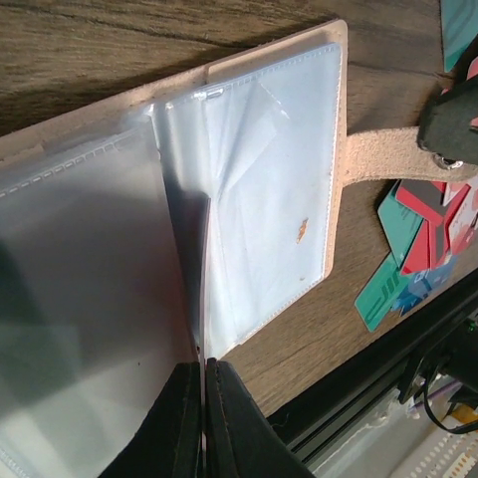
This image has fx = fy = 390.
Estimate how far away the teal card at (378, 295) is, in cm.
24.5
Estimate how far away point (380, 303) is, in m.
0.250
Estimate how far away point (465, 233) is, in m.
0.310
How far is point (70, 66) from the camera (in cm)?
7.7
